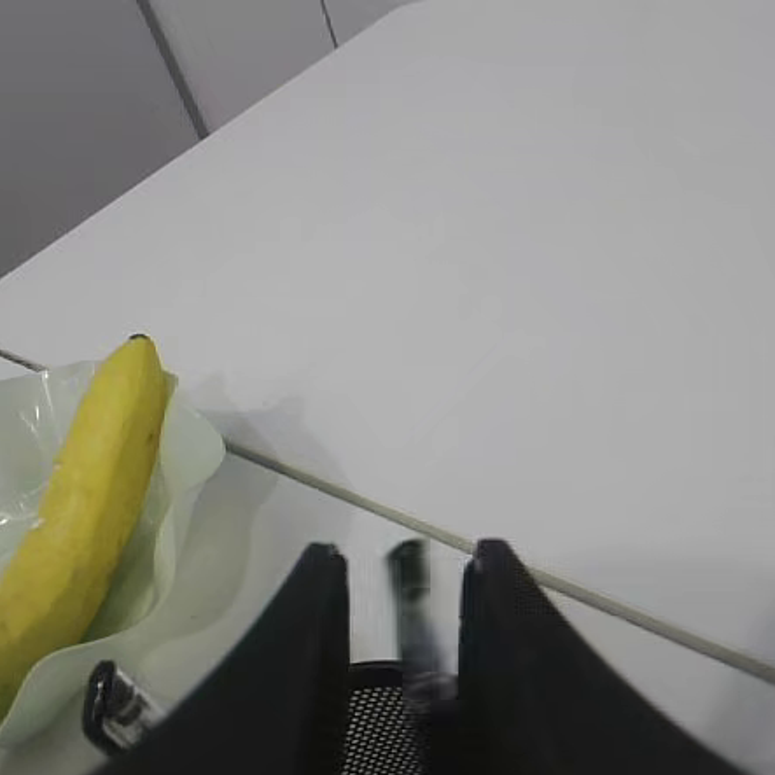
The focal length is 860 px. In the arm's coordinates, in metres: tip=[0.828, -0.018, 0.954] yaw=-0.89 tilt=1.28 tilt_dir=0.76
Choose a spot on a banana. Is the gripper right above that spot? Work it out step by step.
Banana: pixel (72, 527)
Going straight down, the gripper lands: below the image
Error right in the image ≈ -0.179 m
Error up in the image ≈ 0.164 m
Image right, in the arm's axes = (cos(yaw), sin(yaw)) = (cos(-0.89), sin(-0.89)) = (0.629, -0.777)
Image up, in the arm's axes = (-sin(yaw), cos(yaw)) = (0.777, 0.629)
Move = error right * image right + error up * image up = -0.179 * (0.629, -0.777) + 0.164 * (0.777, 0.629) = (0.015, 0.242) m
New position = tip + move = (0.828, -0.018) + (0.015, 0.242) = (0.843, 0.224) m
Length of the move = sqrt(0.015^2 + 0.242^2) = 0.242 m
Lined up (within 0.02 m)? 0.242 >= 0.02, so no
